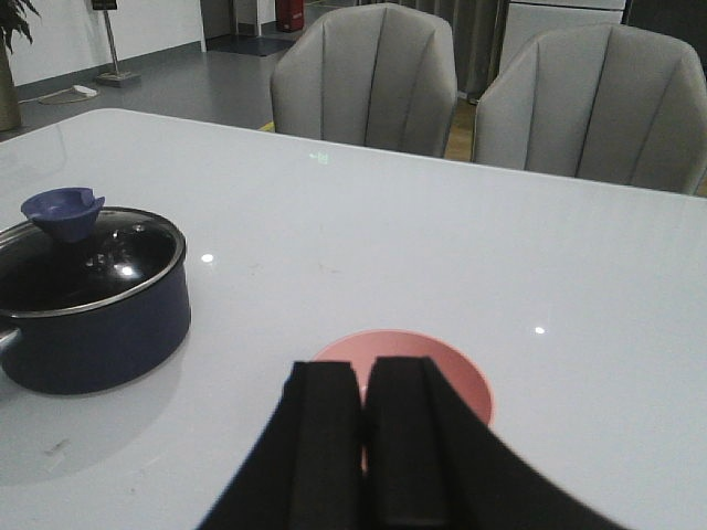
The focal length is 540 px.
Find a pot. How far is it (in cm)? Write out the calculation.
Position in the image: (94, 306)
Edges: (95, 204), (95, 391)
Size in the image = 391 - 204 = 187 px
Actual size ≈ 14.8 cm
Depth = focal length · actual size / size in the image = 540 · 14.8 / 187 = 42.7 cm
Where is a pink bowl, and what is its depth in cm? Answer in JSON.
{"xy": [359, 348], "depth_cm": 41.7}
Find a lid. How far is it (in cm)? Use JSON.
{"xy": [52, 276], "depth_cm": 41.0}
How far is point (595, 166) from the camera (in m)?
1.19
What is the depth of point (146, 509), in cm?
35.5
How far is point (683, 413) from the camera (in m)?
0.44
